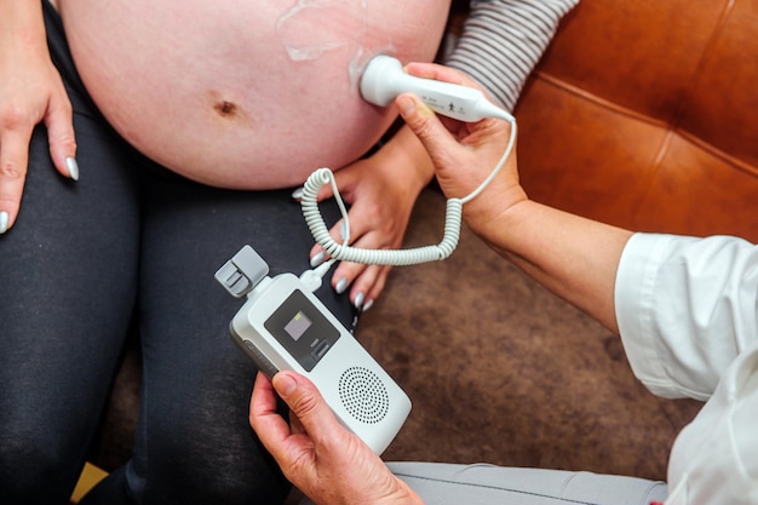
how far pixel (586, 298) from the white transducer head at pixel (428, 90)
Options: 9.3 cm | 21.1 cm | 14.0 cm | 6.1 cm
21.1 cm

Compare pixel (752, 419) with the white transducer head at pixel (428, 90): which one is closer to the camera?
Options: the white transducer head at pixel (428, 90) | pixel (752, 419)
pixel (752, 419)

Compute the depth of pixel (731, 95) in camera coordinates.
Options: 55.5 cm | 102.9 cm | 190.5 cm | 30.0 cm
102.9 cm

